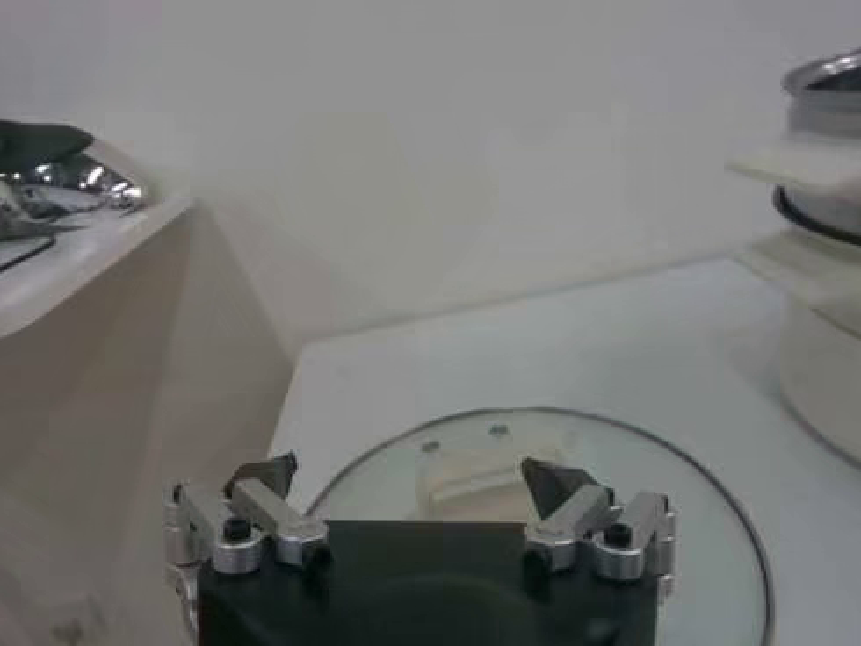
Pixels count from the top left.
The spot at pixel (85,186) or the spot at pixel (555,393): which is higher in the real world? The spot at pixel (85,186) is higher.
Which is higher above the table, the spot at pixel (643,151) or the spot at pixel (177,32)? The spot at pixel (177,32) is higher.
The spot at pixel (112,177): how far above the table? It's 234 millimetres up.
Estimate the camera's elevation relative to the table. The camera is at 287 millimetres.
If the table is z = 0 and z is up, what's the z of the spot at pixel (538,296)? It's 0 millimetres up.
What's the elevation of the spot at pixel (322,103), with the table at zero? It's 251 millimetres up.
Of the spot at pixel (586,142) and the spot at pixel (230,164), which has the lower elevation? It's the spot at pixel (586,142).
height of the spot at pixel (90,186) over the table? Its height is 232 millimetres.
